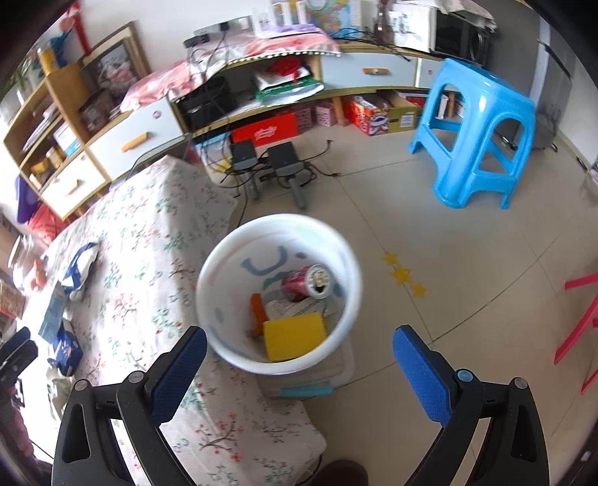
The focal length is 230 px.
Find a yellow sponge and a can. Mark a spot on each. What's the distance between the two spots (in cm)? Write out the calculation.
Yellow sponge: at (289, 338), depth: about 31.3 cm
Can: at (314, 280), depth: about 32.2 cm
Difference across the image: about 8.8 cm
Depth difference = 32.2 - 31.3 = 0.9 cm
Distance = sqrt(difference across the image^2 + depth difference^2) = sqrt(8.8^2 + 0.9^2) = 8.8 cm
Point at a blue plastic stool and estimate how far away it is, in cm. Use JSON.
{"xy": [464, 171], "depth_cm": 53.5}
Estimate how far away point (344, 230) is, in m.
0.645
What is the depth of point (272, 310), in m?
0.377
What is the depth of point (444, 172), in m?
0.608
